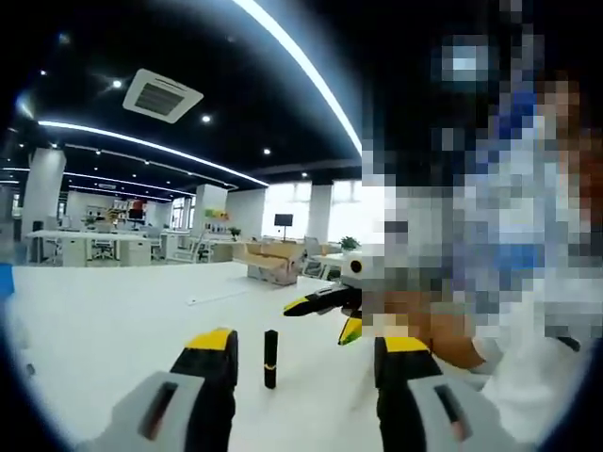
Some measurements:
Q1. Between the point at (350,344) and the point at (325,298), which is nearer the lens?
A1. The point at (325,298).

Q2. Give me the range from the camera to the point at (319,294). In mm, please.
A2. 347 mm.

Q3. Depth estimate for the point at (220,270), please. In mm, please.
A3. 1093 mm.

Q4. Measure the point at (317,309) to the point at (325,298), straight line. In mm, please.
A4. 24 mm.

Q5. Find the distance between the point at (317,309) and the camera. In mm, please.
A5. 333 mm.

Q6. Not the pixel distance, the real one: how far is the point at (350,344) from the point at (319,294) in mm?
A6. 181 mm.

